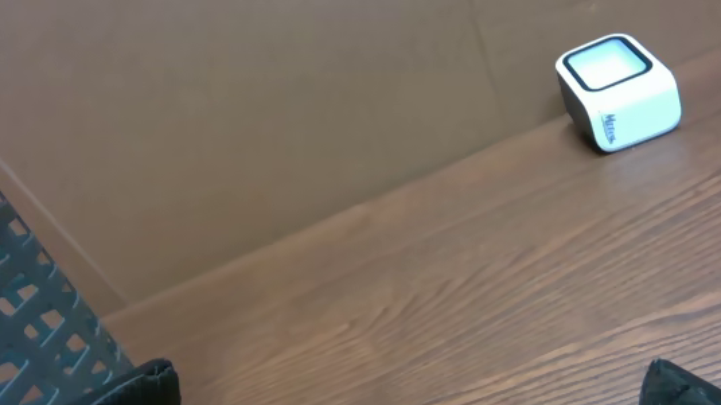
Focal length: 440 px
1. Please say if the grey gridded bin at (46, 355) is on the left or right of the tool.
Left
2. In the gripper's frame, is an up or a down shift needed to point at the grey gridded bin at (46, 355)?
Down
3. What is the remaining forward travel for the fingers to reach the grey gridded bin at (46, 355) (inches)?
4.2 in
